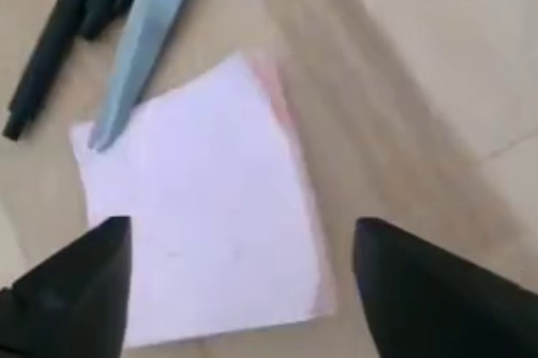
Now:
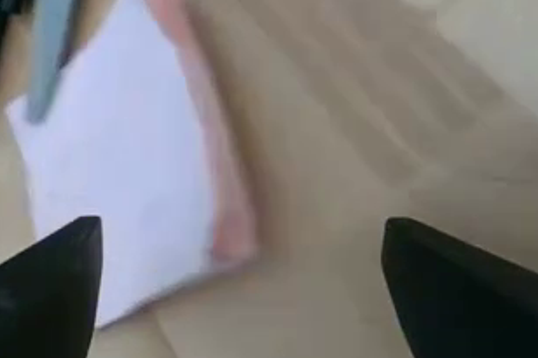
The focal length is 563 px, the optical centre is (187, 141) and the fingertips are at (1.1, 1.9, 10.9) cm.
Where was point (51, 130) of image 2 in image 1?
[118, 161]
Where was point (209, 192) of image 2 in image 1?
[309, 254]
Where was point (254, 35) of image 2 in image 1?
[334, 128]
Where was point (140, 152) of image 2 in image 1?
[224, 207]
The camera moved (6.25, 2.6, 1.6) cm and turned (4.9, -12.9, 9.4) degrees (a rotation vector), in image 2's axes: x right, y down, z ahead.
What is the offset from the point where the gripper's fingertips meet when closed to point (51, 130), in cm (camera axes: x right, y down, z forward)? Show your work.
Match in image 1: (118, 161)
Lens distortion: small
Without the rotation = (118, 161) rotated by (-4.9, 12.9, -9.4) degrees = (253, 210)
Shift in x = 253 - 51 = 202 px
Pixels from centre = 253 - 187 = 66 px
Depth = (focal length · move right - pixels from centre · move ahead) / shift = (563 · 6.25 - 66 · 1.6) / 202 = (3518.75 - 105.6) / 202 = 3413.15 / 202 = 16.9 cm
Right of the camera = (x - centre x) · depth / focal length = (51 - 187) · 16.9 / 563 = -4.1 cm
Down from the camera = (y - centre y) · depth / focal length = (130 - 141) · 16.9 / 563 = -0.3 cm
From the fingertips = (right, down, depth) - fingertips = (-4.1, -0.3, 16.9) - (1.1, 1.9, 10.9) = (-5.2, -2.2, 6.0) cm
Would closing now pinch that exact spot? no
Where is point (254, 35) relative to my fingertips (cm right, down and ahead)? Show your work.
Match in image 1: (334, 128)
Lens distortion: small
Without the rotation = (334, 128) rotated by (-4.9, 12.9, -9.4) degrees = (479, 140)
Shift in x = 479 - 254 = 225 px
Pixels from centre = 479 - 187 = 292 px
Depth = (focal length · move right - pixels from centre · move ahead) / shift = (563 · 6.25 - 292 · 1.6) / 225 = (3518.75 - 467.2) / 225 = 3051.55 / 225 = 13.6 cm
Right of the camera = (x - centre x) · depth / focal length = (254 - 187) · 13.6 / 563 = 1.6 cm
Down from the camera = (y - centre y) · depth / focal length = (35 - 141) · 13.6 / 563 = -2.6 cm
From the fingertips = (right, down, depth) - fingertips = (1.6, -2.6, 13.6) - (1.1, 1.9, 10.9) = (0.5, -4.5, 2.7) cm
Would closing now pinch that exact spot? no
